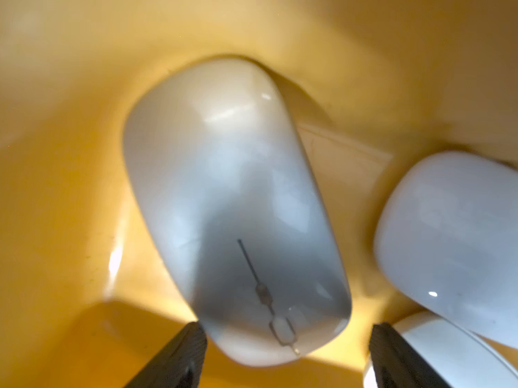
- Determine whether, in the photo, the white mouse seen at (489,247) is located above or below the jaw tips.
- Above.
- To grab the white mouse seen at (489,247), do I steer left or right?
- Right.
